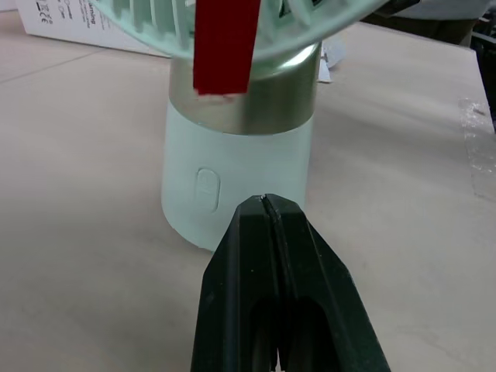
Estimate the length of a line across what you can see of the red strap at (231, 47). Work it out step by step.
True span ≈ 1.2 cm
Edge pixels: (195, 46), (254, 48)
Apparent span = √((254 - 195)² + (48 - 46)²) = 59 px
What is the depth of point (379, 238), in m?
0.163
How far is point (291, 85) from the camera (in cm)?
10.9
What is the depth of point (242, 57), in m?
0.062
